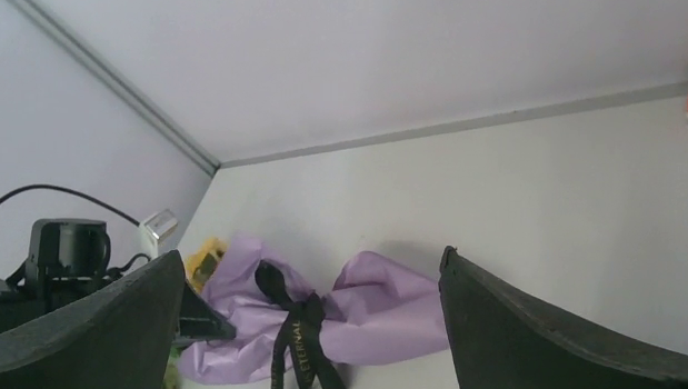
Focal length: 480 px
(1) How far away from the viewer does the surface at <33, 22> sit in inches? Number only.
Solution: 32
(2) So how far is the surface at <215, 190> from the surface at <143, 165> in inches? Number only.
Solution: 6
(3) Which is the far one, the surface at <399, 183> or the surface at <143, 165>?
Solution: surface at <143, 165>
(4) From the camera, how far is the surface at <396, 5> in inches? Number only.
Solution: 24
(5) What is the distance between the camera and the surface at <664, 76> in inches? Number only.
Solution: 23
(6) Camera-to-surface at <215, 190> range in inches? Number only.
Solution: 39
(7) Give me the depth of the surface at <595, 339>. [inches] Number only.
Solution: 3
